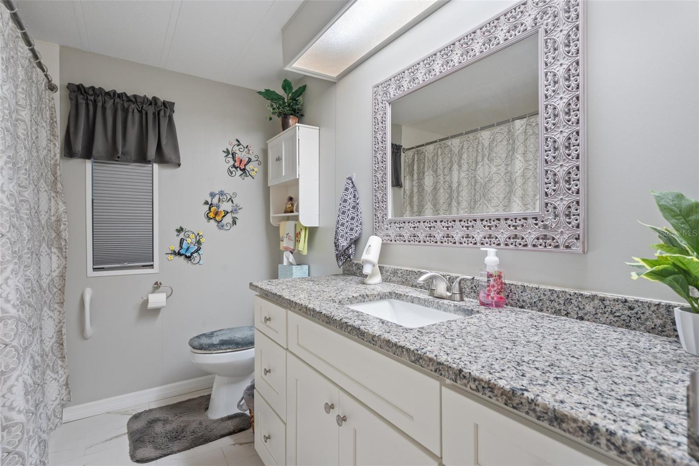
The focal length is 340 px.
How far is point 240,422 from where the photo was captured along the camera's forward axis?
212 cm

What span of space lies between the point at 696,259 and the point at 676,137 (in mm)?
338

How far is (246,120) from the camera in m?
2.78

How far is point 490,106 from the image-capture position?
1211mm

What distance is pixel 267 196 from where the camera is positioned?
288 centimetres

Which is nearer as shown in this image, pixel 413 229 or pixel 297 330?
pixel 297 330

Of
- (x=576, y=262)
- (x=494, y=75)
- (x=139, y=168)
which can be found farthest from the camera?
(x=139, y=168)

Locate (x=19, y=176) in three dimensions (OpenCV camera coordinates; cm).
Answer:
(-142, -24, 148)

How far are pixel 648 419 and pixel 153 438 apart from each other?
92.7 inches

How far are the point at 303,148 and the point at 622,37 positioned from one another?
165 cm

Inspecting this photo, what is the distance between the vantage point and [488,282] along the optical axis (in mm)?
1111

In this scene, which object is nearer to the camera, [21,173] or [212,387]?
[21,173]

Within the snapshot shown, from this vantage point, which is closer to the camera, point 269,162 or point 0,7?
point 0,7

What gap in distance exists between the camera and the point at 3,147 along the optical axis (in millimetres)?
1298

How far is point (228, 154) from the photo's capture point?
8.84 ft

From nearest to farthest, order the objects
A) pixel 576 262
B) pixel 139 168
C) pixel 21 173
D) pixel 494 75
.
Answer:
pixel 576 262, pixel 494 75, pixel 21 173, pixel 139 168

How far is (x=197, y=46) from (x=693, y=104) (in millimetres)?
2374

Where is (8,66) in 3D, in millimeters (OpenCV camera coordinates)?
(-1349, -659, 1361)

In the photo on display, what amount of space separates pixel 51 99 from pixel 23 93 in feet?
1.96

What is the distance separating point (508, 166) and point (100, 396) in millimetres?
2758

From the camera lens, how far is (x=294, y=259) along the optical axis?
2568mm

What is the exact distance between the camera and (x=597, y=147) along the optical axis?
94 cm

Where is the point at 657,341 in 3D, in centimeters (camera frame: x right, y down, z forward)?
(68, 24, 76)
